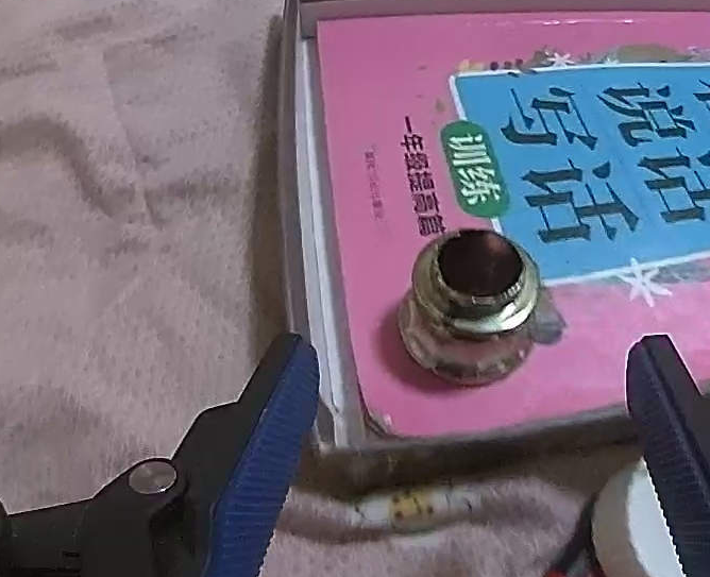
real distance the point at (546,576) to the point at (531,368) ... 6.6 centimeters
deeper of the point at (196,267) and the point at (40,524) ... the point at (196,267)
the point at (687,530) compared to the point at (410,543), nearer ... the point at (687,530)
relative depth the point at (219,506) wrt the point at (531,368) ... -12.3 centimeters
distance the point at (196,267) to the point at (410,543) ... 11.7 centimeters
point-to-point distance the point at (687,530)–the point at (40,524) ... 8.7 centimeters
